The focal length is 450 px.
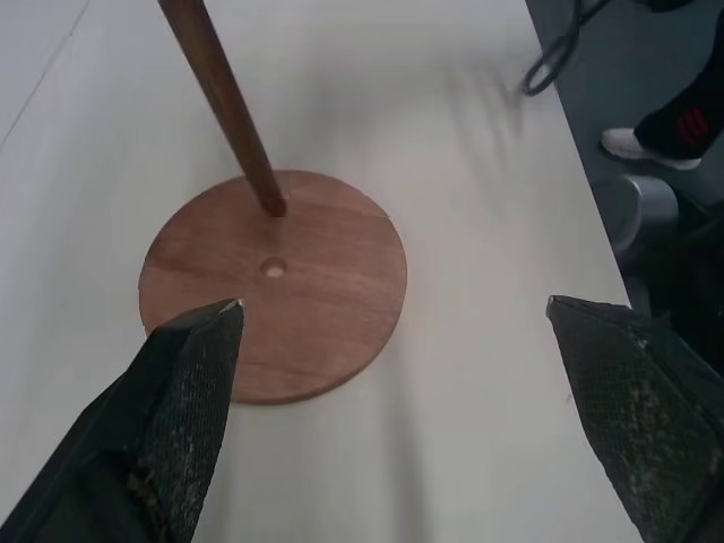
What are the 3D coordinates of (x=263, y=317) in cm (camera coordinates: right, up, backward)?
(-5.0, -2.2, -22.6)

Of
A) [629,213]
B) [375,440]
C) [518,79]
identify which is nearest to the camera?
[375,440]

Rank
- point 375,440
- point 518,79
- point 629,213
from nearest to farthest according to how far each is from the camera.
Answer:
point 375,440
point 518,79
point 629,213

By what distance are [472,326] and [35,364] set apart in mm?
225

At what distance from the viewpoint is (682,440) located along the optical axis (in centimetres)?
6.1

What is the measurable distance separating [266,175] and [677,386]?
186mm

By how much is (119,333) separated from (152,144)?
0.138 metres

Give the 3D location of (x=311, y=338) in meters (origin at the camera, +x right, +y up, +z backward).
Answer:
(-0.025, -0.032, -0.220)

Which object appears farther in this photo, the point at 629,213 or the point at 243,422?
the point at 629,213

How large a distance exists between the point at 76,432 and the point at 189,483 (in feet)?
0.063

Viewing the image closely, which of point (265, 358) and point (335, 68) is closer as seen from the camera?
point (265, 358)

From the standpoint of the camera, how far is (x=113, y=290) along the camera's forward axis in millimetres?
244

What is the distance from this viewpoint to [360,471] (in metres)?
0.200

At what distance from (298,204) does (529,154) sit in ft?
0.529

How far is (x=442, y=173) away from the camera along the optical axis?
11.42 inches

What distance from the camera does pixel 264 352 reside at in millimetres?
217

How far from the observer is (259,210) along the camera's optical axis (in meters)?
0.259

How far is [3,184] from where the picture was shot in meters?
0.282

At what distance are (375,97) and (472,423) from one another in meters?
0.236

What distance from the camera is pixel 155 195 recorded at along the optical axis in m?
0.277

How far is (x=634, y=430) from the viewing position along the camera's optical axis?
0.072 metres

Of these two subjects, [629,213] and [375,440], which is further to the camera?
[629,213]

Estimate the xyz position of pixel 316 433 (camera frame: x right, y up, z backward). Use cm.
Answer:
(-2.1, -7.5, -20.7)
